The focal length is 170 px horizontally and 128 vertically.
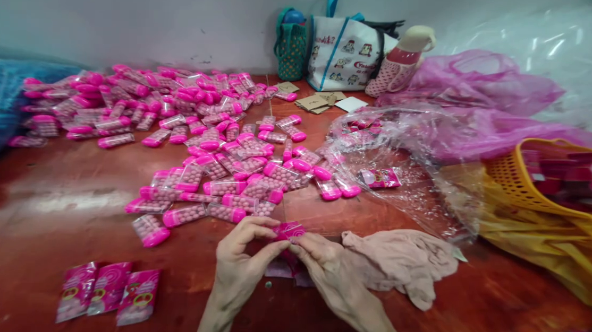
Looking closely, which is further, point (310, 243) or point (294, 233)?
point (294, 233)

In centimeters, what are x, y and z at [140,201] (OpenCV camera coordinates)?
(-29.1, 8.8, 29.4)

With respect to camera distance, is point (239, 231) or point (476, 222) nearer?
point (239, 231)

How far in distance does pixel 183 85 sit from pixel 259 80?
0.288m

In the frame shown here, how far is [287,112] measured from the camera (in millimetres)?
506

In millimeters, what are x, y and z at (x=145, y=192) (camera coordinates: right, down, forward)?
(-270, 62, 281)

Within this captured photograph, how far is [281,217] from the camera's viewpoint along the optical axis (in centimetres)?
31.2

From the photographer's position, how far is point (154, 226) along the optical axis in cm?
27.7

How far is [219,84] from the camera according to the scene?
51.2cm

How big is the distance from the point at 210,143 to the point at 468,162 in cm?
47.4

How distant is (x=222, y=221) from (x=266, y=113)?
0.401 metres

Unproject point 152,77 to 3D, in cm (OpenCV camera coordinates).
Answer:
(-38.2, -31.2, 41.9)

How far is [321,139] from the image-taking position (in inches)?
17.45

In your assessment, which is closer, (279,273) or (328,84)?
(279,273)

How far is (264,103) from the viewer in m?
0.525

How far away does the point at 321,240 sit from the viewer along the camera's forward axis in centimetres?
23.6

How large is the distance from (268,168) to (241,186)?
71 millimetres

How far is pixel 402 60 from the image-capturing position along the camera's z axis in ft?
1.496

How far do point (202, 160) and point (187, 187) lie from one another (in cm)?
7.9

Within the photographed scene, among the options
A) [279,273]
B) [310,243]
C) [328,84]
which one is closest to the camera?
[310,243]

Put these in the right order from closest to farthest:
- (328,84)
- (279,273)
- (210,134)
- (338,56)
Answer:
(279,273) → (210,134) → (338,56) → (328,84)

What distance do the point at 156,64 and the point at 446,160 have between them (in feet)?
2.930

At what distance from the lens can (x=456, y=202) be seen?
0.321 m
